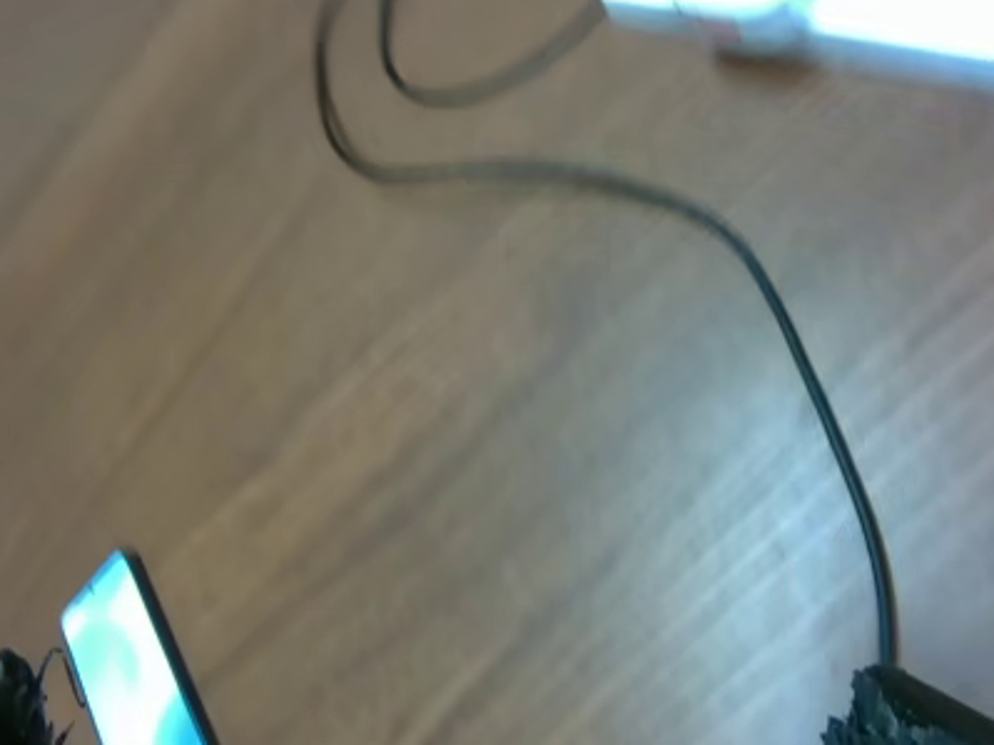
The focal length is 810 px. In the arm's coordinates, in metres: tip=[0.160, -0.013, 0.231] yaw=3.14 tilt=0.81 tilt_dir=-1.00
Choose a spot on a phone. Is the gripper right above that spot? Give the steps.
Phone: at (153, 726)
Going straight down, the gripper lands at: (788, 633)
Gap right in the image ≈ -0.341 m
Gap up in the image ≈ -0.060 m
Image right, in the arm's axes = (cos(yaw), sin(yaw)) = (cos(3.14), sin(3.14)) = (-1.000, 0.002)
Image up, in the arm's axes = (-sin(yaw), cos(yaw)) = (-0.002, -1.000)
Move = gap right × image right + gap up × image up = -0.341 × (-1.000, 0.002) + (-0.060) × (-0.002, -1.000) = (0.341, 0.059) m
New position = tip + move = (0.160, -0.013) + (0.341, 0.059) = (0.501, 0.046) m
Distance to move = √(0.341² + 0.059²) = 0.346 m
Lined up (within 0.02 m)? 0.346 ≥ 0.02, so no
